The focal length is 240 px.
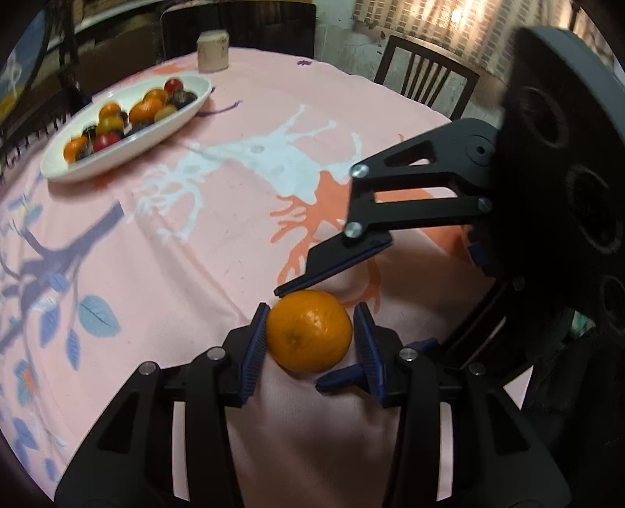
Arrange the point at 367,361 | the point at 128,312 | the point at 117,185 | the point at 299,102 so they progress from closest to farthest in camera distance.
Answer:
the point at 367,361 < the point at 128,312 < the point at 117,185 < the point at 299,102

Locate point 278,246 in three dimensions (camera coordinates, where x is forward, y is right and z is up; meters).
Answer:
(0.153, -0.022, 0.001)

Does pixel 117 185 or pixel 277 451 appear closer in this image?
pixel 277 451

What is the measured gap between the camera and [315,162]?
207 mm

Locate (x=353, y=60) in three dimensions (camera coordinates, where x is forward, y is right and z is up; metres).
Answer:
(1.213, 0.270, 1.241)

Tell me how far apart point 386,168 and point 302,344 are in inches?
3.37

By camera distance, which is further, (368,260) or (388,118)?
(388,118)

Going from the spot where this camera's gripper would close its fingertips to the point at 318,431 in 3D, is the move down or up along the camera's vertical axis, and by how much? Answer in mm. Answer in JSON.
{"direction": "down", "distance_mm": 57}

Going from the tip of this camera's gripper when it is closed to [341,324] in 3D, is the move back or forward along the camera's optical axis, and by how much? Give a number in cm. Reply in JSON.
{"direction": "back", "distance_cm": 2.9}

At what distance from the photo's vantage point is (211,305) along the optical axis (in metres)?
0.125

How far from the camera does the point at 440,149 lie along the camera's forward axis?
0.094 metres

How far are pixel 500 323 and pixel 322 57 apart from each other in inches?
72.68

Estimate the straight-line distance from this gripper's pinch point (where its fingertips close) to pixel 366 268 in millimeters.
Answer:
47

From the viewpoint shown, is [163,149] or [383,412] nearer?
[383,412]

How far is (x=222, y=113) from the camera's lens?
247mm

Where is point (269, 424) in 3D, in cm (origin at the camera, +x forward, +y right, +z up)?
(9.4, -2.1, -8.7)

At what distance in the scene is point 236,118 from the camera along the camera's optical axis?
0.241 m

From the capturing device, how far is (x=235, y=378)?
69mm

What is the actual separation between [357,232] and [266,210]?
8.9 cm

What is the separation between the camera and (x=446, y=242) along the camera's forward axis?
0.572 ft

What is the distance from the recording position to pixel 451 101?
981mm

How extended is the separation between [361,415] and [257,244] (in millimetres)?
120

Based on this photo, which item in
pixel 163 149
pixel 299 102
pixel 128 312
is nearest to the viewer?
pixel 128 312

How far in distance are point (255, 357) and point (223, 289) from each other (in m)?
0.057

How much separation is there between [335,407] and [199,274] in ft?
0.354

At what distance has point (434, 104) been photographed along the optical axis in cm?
105.5

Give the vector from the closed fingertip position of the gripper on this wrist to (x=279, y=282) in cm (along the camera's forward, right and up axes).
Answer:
(0.9, -1.9, 1.5)
